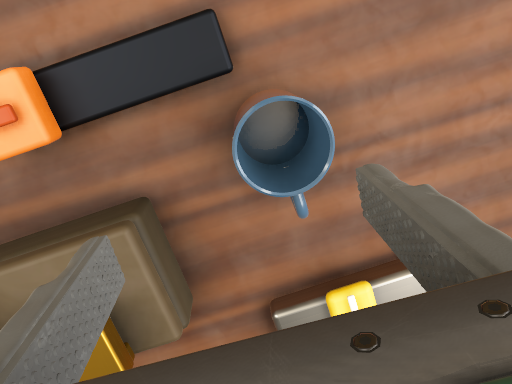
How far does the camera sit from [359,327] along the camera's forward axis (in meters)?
0.069

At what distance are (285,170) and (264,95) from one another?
0.278 ft

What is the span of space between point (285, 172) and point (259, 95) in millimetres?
79

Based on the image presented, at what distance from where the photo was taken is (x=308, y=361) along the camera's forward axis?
2.55 inches

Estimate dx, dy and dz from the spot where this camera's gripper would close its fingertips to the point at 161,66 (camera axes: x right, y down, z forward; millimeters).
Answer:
(-80, -132, 205)

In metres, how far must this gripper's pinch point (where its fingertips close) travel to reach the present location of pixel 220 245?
0.296

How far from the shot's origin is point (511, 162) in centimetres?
46.5

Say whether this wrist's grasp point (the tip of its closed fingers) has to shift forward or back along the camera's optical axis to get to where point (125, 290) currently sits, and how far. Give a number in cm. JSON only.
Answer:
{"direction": "forward", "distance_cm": 21.0}

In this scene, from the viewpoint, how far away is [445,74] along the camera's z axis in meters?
0.430

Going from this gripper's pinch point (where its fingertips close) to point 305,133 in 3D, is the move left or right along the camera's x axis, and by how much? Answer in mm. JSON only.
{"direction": "right", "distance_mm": 60}

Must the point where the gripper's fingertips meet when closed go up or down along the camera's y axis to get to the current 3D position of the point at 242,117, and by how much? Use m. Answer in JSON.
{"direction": "up", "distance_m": 0.075}

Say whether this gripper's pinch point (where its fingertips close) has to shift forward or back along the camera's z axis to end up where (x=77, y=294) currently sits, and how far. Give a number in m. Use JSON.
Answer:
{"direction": "back", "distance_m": 0.041}

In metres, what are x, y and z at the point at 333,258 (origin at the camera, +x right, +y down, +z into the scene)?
(0.091, 0.078, 0.490)

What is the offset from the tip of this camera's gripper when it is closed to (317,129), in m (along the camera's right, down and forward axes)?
(0.066, -0.073, 0.206)

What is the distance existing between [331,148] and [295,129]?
0.091 meters

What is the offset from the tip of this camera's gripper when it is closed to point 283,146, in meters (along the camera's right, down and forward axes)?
(0.037, -0.063, 0.253)

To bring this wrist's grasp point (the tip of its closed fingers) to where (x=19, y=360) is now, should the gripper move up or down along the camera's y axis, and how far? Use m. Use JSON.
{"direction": "down", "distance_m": 0.028}

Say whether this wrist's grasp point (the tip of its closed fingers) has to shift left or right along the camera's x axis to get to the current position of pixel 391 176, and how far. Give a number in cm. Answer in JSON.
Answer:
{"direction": "right", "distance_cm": 6.0}

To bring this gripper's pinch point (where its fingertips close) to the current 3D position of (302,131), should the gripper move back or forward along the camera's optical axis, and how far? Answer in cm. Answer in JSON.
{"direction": "forward", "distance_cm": 24.9}

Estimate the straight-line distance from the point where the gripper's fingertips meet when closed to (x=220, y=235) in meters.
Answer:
0.291
